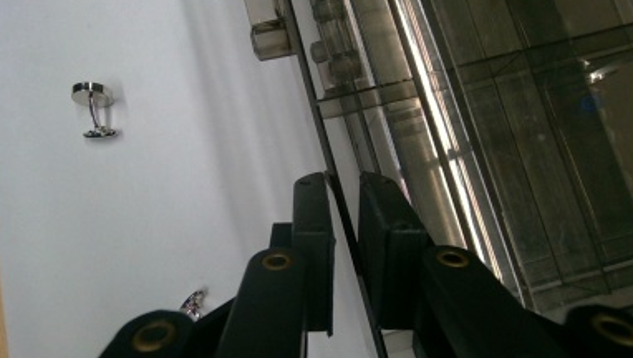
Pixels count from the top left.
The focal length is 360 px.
the surface at (125, 163) distance to camera	190 millimetres
the surface at (169, 95) z distance from camera	195 millimetres
depth reading for the surface at (125, 75)	196 millimetres
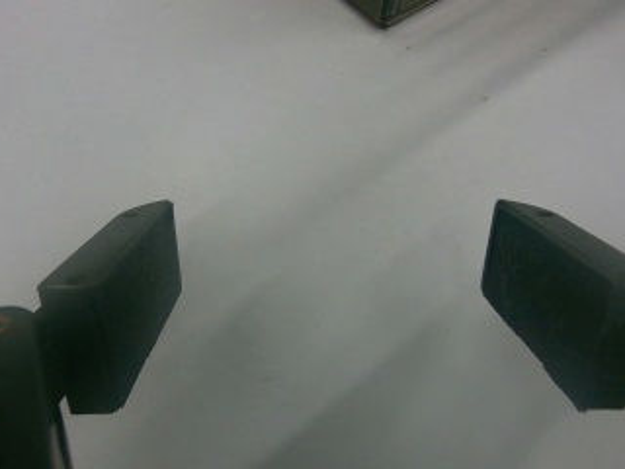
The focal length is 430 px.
the surface at (438, 409) distance to camera	107 millimetres
the surface at (38, 272) z distance from camera	121 millimetres
depth reading for the surface at (282, 395)	107 millimetres
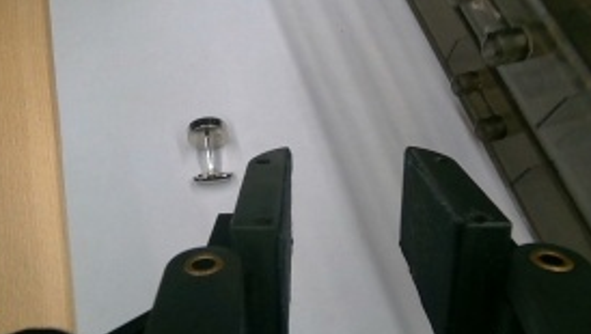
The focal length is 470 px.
the surface at (535, 169) distance to camera	193 millimetres
the surface at (303, 14) z distance from camera	256 millimetres
depth reading for the surface at (451, 205)	78 millimetres
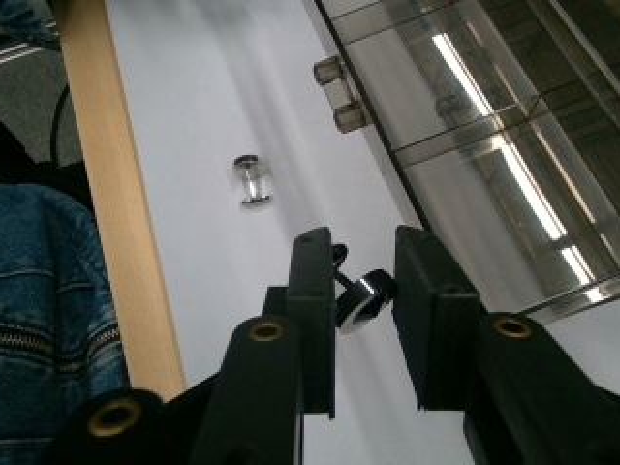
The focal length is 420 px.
the surface at (18, 92) distance to camera	1198 millimetres
the surface at (51, 349) z distance from camera	254 millimetres
depth reading for the surface at (506, 204)	226 millimetres
